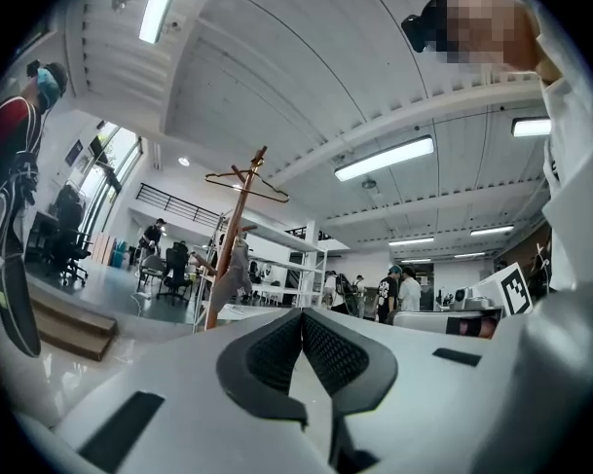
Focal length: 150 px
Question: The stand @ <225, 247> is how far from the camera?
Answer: about 0.50 m

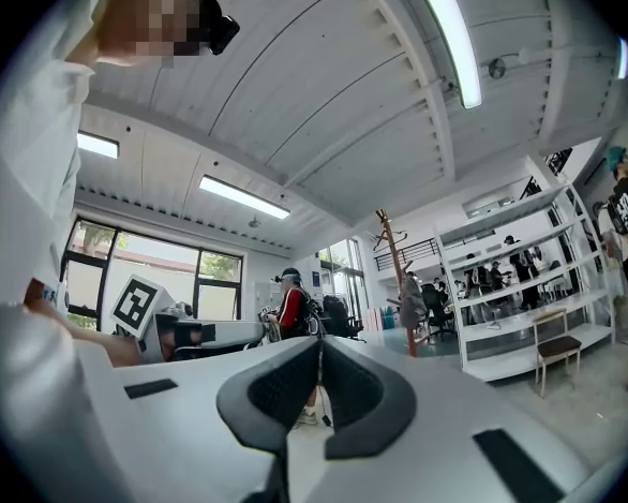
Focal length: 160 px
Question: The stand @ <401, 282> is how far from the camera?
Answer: about 0.79 m

